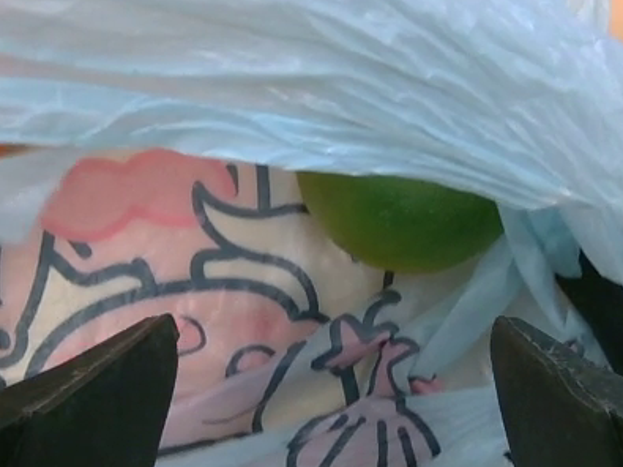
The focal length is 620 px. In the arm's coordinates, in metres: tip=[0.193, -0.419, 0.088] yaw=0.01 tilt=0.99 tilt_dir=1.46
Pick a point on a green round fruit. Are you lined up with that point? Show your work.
Green round fruit: pixel (399, 215)
Spot straight below the gripper: (304, 327)
Gap right in the image ≈ 0.022 m
Gap up in the image ≈ 0.032 m
Image right, in the arm's axes = (cos(yaw), sin(yaw)) = (cos(0.01), sin(0.01)) = (1.000, 0.010)
Image up, in the arm's axes = (-sin(yaw), cos(yaw)) = (-0.010, 1.000)
Move = gap right * image right + gap up * image up = 0.022 * (1.000, 0.010) + 0.032 * (-0.010, 1.000) = (0.022, 0.032) m
Target = tip + move = (0.193, -0.419) + (0.022, 0.032) = (0.215, -0.387) m
Length of the move = sqrt(0.022^2 + 0.032^2) = 0.039 m
Lined up (within 0.02 m)? 0.039 >= 0.02, so no
